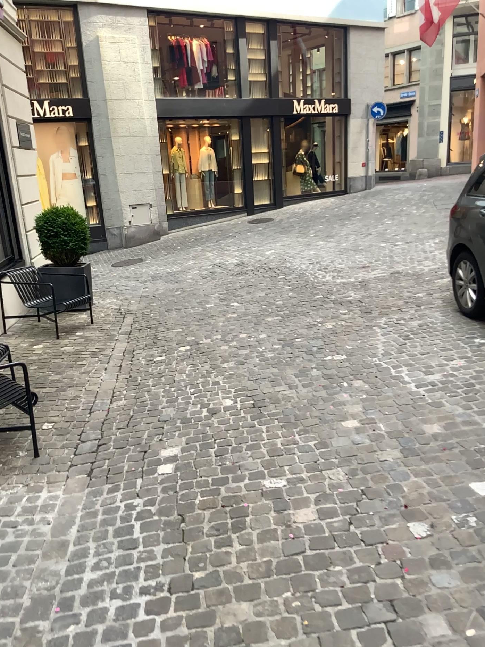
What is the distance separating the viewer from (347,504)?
251cm

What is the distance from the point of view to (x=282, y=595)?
6.61 ft

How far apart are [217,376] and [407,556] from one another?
2.43 meters

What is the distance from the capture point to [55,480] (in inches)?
119

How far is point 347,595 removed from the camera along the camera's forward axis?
198 cm

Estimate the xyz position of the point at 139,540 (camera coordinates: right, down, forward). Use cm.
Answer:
(-45, 96, 244)

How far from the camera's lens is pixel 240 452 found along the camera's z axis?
3109mm

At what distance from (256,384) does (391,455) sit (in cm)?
142

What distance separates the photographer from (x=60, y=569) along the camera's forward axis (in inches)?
90.9

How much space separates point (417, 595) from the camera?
1.95m

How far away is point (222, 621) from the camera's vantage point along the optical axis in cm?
193

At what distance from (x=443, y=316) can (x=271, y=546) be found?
10.9 feet

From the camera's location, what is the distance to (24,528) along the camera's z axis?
8.60 ft

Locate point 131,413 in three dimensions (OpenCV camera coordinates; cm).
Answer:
(-78, 63, 386)

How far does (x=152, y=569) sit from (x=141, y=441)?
4.01 feet

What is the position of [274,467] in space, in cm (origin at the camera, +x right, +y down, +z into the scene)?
(17, 76, 290)

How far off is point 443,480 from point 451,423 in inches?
23.8

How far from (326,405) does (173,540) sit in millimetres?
1504
